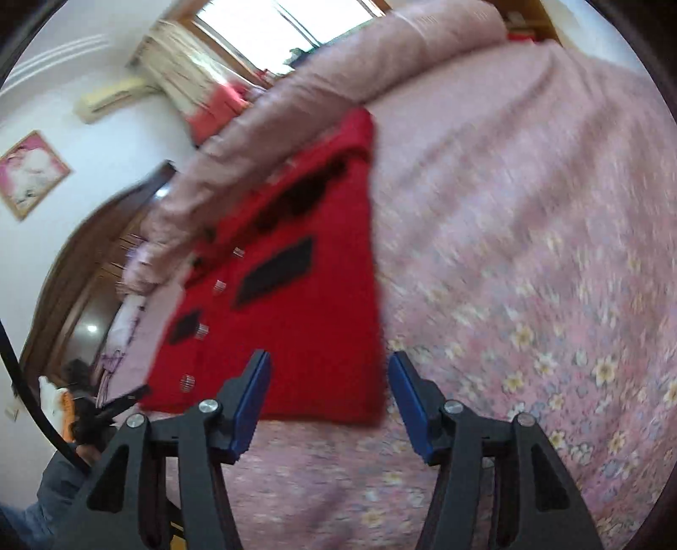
> Tell me the distance from the viewpoint to pixel x=375, y=191.
1) 12.7 cm
2) 30.8 cm
3) 19.8 cm
3)
> Let me check the distance from pixel x=375, y=191 to pixel x=323, y=220.
1) 1.0 cm
2) 1.7 cm
3) 3.0 cm
4) 5.2 cm
4)
> Roughly how far is pixel x=260, y=123 from pixel x=418, y=134 in the actual scene?
1) 29.9 cm
2) 42.1 cm
2)
> Tell me whether pixel x=323, y=220 is closer to the camera than pixel x=437, y=331.
1) No
2) Yes
1)
